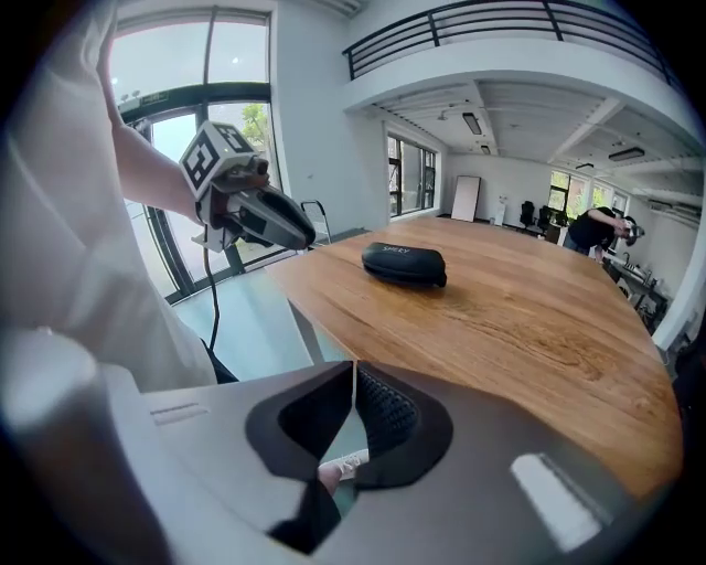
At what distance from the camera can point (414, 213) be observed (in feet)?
14.55

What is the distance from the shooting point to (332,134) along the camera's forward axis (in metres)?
2.10

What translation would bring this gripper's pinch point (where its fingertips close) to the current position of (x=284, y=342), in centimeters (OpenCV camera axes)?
(-52.8, 43.1, 106.9)

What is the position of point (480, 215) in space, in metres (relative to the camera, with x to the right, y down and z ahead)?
(4.045, -2.037, 4.451)

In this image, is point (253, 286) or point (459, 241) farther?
point (253, 286)

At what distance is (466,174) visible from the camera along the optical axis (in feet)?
13.84

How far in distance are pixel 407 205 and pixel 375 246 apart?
15.735ft

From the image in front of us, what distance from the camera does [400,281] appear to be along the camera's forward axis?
0.32 meters

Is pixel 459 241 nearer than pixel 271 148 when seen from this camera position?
Yes

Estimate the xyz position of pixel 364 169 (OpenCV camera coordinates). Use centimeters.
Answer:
(18.5, -200.4, 273.8)

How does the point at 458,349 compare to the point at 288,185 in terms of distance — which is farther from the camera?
the point at 288,185

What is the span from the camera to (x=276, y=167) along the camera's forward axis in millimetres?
2086

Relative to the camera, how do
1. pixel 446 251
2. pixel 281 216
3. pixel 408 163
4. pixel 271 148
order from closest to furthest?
1. pixel 281 216
2. pixel 446 251
3. pixel 271 148
4. pixel 408 163

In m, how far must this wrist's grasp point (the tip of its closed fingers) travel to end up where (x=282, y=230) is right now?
0.14

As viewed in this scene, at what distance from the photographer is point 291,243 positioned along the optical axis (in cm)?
17.2

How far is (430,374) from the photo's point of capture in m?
0.17

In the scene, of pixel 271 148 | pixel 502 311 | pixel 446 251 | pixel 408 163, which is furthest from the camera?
pixel 408 163

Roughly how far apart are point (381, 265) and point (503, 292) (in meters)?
0.26

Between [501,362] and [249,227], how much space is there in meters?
0.34

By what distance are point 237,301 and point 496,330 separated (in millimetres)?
2126

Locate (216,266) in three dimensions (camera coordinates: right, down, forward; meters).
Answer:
(-1.926, -0.177, 1.957)

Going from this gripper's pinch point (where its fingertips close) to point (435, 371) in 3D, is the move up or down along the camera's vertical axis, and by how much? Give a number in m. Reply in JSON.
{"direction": "down", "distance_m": 0.053}

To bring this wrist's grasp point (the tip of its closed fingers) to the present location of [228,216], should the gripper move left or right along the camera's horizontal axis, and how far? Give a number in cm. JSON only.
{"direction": "left", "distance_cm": 14.4}

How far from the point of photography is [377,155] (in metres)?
2.80

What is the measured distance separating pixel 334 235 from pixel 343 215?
401 millimetres

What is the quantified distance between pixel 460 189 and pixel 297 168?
5006 mm

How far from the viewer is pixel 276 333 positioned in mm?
1256
